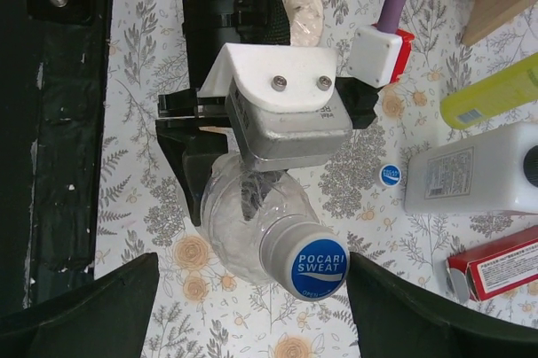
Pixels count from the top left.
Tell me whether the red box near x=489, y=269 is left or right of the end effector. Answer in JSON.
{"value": "right"}
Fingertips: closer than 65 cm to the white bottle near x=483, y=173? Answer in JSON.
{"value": true}
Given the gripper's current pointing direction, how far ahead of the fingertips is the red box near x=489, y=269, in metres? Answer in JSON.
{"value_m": 0.135}
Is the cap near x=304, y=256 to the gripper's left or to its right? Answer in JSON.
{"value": "right"}
